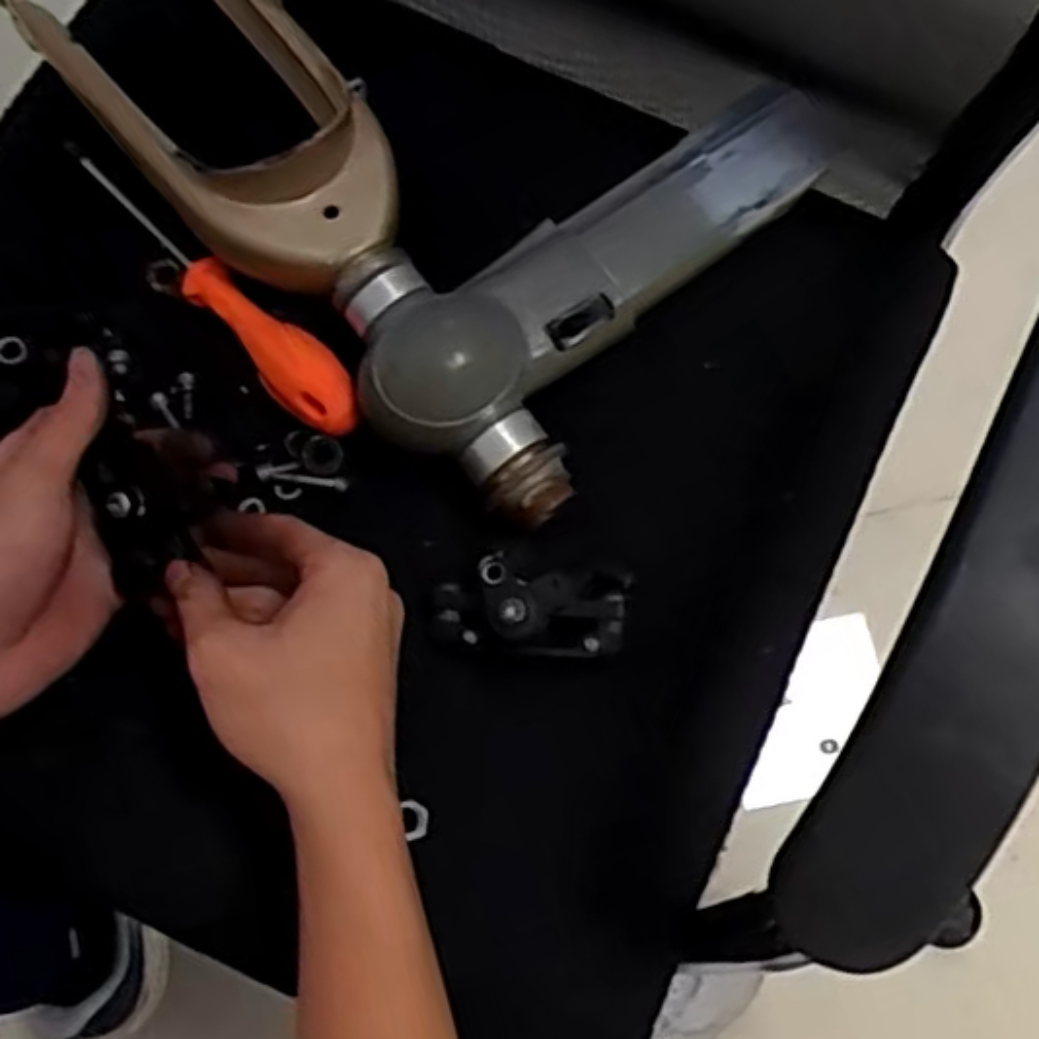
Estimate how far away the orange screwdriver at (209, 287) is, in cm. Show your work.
Edge pixels: (71, 147), (353, 430)
Real span parallel to the image plane ≈ 18.4 cm
Apparent span = √((353 − 71)² + (430 − 147)²) = 400 px
Focal length ≈ 1090 px
Depth = focal length × real span ÷ apparent span = 1090 × 18.4 ÷ 400 = 50.1 cm
